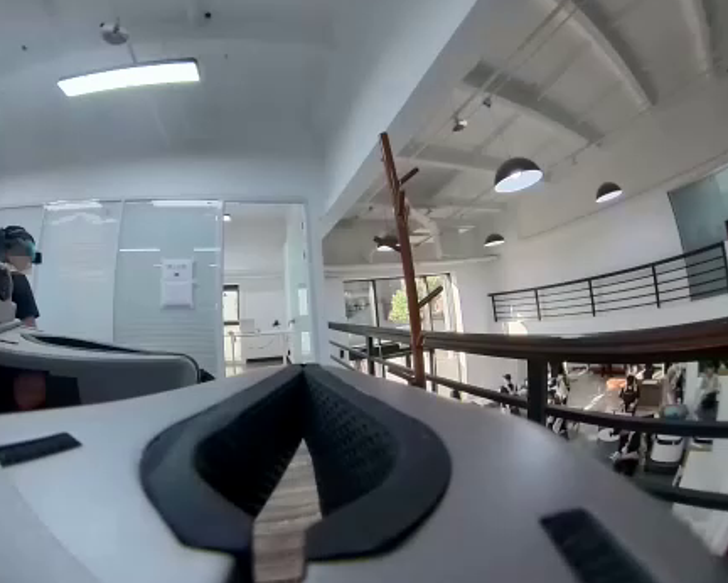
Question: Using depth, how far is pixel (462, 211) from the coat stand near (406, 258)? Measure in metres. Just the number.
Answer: 5.555

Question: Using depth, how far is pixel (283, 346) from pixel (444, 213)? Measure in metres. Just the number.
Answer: 4.265

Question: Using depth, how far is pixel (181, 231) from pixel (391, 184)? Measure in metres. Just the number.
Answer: 2.312

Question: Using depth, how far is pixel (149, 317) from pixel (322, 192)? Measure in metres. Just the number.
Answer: 2.270

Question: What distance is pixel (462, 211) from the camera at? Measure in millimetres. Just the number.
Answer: 5605

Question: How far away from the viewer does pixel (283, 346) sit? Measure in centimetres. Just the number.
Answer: 433.1

